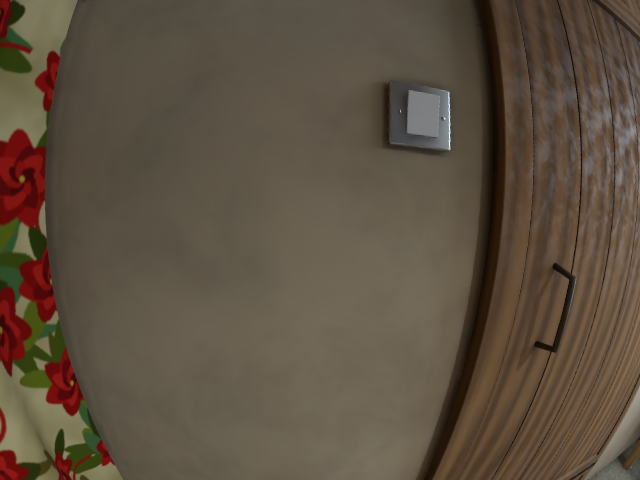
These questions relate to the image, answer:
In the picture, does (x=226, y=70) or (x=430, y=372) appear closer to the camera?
(x=226, y=70)

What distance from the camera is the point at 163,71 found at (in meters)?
0.310

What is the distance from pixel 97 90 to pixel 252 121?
0.249 m

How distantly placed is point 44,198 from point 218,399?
40.2 centimetres

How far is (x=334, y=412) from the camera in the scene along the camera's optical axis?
407mm

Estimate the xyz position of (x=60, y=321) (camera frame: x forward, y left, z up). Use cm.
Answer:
(34.9, 43.3, -13.6)

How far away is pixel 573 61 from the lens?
324 millimetres

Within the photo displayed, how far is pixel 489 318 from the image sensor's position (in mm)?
370

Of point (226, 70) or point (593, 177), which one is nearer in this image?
point (226, 70)

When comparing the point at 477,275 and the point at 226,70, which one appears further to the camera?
the point at 477,275

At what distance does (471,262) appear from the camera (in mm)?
385

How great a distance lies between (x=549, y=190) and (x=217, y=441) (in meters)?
0.672

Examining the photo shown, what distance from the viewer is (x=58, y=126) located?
303 mm

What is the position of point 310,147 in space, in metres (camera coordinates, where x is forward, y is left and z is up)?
(0.344, 0.011, 0.111)

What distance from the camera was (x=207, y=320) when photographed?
368 mm

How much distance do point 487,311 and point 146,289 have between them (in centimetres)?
47.8

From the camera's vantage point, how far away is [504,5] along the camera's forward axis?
297mm

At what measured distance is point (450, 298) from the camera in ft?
1.284

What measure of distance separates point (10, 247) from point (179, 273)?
26.7 cm

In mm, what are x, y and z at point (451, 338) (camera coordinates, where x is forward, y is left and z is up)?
(403, -199, -149)

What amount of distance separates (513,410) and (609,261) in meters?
0.354
